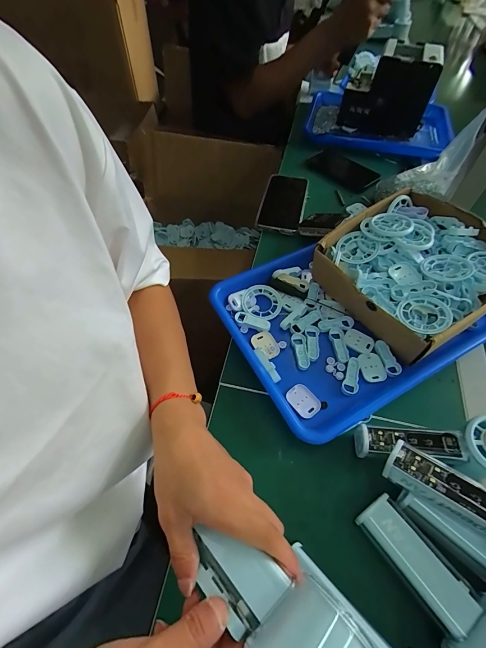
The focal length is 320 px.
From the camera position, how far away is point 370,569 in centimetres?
29.4

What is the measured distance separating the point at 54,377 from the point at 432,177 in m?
0.604

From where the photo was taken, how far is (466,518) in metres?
0.255

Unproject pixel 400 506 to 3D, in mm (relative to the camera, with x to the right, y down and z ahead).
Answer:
(149, 171, 298)

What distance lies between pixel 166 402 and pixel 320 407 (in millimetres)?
190

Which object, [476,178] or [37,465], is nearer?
[37,465]

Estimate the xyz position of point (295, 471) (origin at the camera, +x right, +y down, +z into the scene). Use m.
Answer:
(0.057, 0.159, 0.341)

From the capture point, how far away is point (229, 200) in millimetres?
867

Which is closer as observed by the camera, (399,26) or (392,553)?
(392,553)

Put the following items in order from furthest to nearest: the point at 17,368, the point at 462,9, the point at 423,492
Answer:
the point at 462,9 → the point at 423,492 → the point at 17,368

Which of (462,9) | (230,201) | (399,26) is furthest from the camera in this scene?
(462,9)

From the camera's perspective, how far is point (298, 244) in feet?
1.798

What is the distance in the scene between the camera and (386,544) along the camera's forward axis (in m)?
0.284

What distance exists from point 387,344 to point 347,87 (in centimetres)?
65.1

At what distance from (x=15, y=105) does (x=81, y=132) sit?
0.044 metres

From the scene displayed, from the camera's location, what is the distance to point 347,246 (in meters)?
0.449

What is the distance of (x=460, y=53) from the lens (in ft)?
4.481

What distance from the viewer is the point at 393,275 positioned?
403 mm

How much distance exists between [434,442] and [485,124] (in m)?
0.458

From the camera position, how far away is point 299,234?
21.28 inches

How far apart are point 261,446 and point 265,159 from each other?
2.246 ft

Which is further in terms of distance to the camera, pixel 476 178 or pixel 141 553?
pixel 476 178

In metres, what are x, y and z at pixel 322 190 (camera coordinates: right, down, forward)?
(0.164, -0.274, 0.648)
